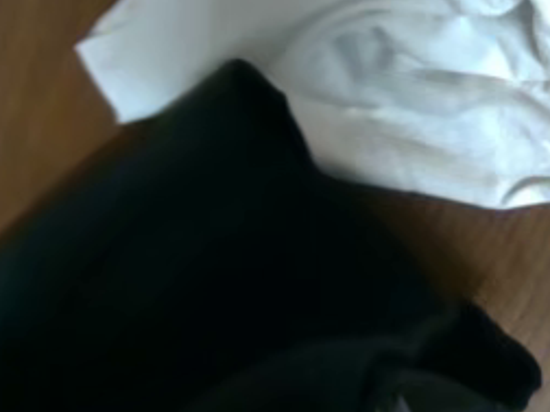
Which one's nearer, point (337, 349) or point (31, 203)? Point (337, 349).
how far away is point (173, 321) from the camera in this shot 234 millimetres.
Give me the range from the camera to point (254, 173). 223 millimetres.
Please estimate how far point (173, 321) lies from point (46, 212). 58 millimetres.
